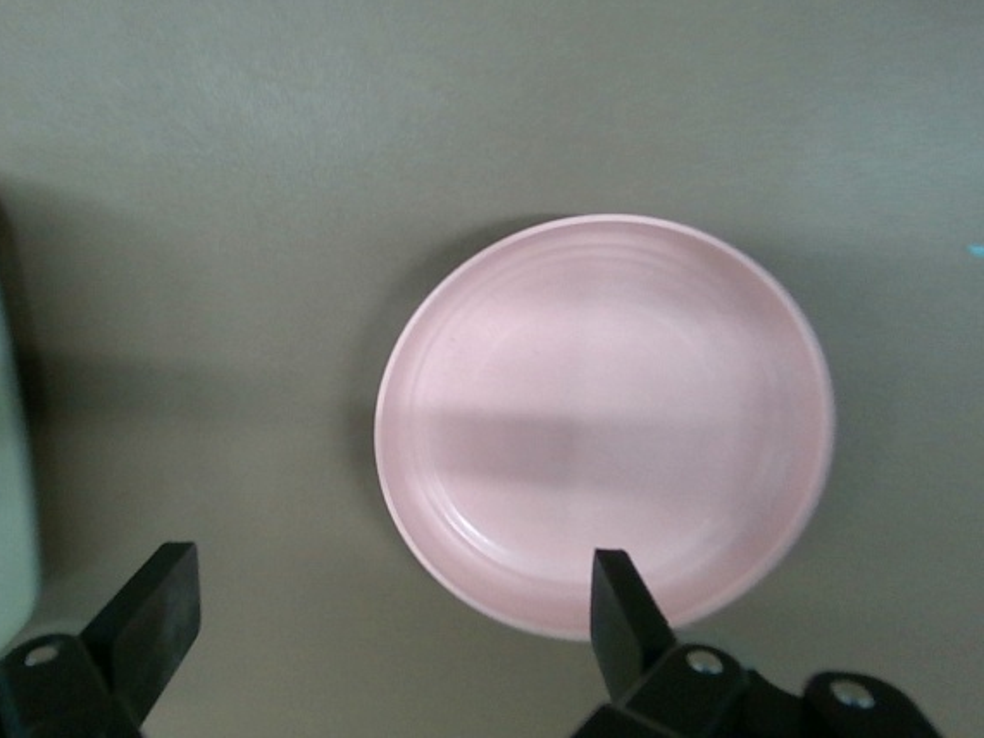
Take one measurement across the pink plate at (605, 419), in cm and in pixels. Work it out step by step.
True span ~ 20.4 cm
Edges: (377, 457), (830, 393)
Span in the image = sqrt((830 - 377)**2 + (457 - 393)**2) = 457 px
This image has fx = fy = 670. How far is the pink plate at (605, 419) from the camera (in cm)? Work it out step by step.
Distance = focal length * true span / span in the image = 670 * 20.4 / 457 = 29.9 cm
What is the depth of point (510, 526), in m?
0.331
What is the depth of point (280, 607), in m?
0.348
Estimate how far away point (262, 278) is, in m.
0.309
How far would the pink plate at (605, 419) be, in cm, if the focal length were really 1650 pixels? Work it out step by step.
Distance = focal length * true span / span in the image = 1650 * 20.4 / 457 = 73.7 cm
